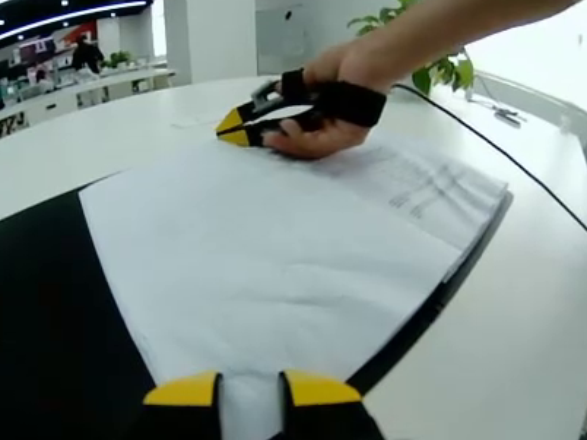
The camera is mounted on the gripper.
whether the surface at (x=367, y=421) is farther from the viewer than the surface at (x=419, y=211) no
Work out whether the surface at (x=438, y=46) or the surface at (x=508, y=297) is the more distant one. The more distant is the surface at (x=438, y=46).
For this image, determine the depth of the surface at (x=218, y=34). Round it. The camera is 2.47 m from the surface at (x=218, y=34).
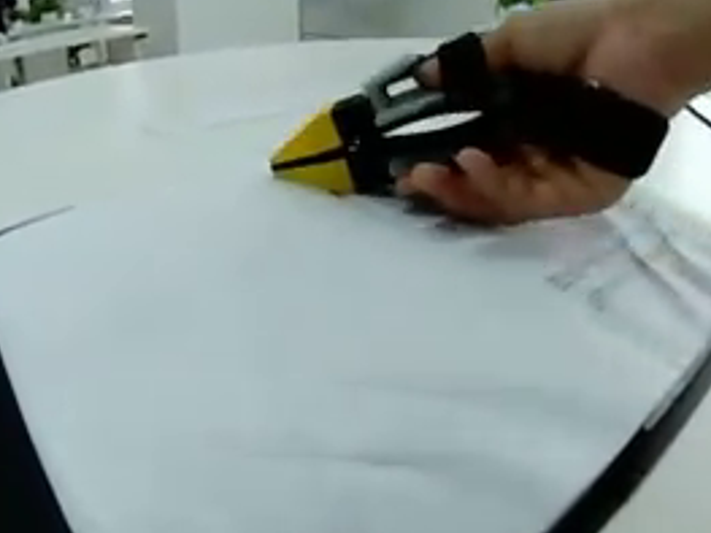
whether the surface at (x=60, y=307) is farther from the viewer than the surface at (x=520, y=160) no
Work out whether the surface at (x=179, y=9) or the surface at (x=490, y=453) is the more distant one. The more distant is the surface at (x=179, y=9).
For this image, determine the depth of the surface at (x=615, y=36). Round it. The camera is 0.21 m from the surface at (x=615, y=36).
